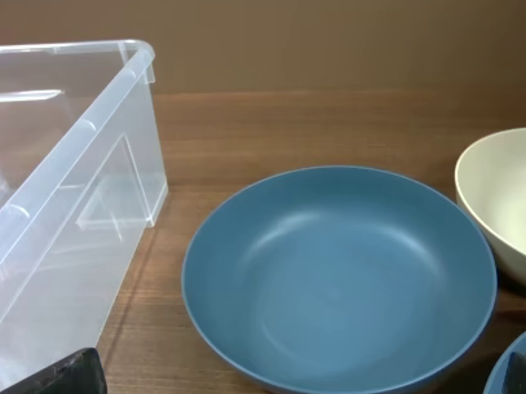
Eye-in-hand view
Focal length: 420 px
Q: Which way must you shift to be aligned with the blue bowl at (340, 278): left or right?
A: right
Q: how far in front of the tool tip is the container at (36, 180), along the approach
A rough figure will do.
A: 12 cm
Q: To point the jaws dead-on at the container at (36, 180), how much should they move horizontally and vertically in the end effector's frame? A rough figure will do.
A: 14 cm left / 0 cm up
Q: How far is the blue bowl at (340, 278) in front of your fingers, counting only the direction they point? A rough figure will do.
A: 20 cm
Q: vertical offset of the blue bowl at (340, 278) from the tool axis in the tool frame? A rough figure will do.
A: 10 cm down
